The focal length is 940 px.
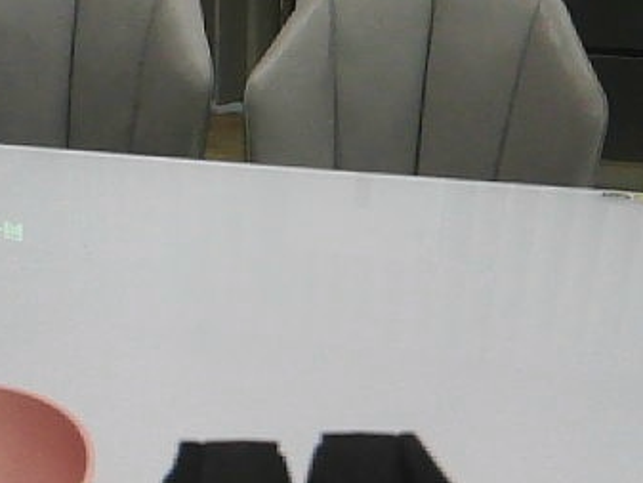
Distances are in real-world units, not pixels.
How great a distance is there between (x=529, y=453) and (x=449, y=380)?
2.99 inches

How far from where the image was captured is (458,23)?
132.2 cm

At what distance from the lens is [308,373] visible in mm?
541

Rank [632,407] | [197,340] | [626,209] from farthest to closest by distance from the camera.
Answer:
[626,209], [197,340], [632,407]

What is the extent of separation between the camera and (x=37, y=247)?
27.29 inches

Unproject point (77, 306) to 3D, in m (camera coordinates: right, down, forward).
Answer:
(-0.159, 0.042, 0.605)

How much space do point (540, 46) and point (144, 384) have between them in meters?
0.904

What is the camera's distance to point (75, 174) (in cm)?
85.6

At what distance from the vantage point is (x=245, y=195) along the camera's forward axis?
82.9 cm

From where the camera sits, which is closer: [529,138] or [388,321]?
[388,321]

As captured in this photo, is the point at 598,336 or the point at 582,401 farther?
the point at 598,336

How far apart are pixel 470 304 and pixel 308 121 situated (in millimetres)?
695

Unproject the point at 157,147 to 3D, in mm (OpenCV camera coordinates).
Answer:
(-236, -135, 1344)

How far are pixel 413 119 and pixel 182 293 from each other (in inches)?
30.61

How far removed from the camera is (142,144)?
1366 mm

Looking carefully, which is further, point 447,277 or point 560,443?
point 447,277

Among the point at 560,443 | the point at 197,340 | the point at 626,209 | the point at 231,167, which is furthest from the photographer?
the point at 231,167

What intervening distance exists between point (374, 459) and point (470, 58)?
1.248 m

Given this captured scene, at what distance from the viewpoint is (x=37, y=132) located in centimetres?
142.7

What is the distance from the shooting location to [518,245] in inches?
29.61

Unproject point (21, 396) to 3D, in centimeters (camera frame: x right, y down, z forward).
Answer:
(-12.9, 6.7, 40.0)

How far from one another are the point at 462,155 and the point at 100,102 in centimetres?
54.5

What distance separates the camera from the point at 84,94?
141.8 centimetres
